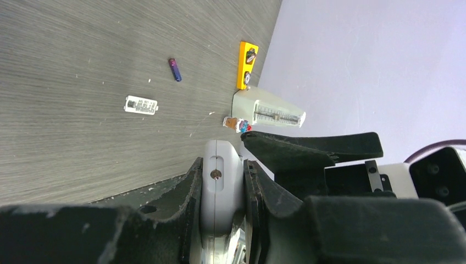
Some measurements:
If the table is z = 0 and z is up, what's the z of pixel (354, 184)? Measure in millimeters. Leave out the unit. 309
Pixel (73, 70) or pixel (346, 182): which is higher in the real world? pixel (346, 182)
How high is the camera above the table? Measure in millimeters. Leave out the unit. 274
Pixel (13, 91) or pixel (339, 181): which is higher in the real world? pixel (339, 181)
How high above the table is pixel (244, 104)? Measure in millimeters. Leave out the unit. 37
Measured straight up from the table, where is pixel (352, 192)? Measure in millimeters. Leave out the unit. 310
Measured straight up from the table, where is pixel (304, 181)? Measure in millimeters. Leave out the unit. 267
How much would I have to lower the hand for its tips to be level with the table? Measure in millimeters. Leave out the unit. 223
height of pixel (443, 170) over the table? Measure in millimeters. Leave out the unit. 361
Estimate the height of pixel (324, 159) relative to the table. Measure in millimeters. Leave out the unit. 278
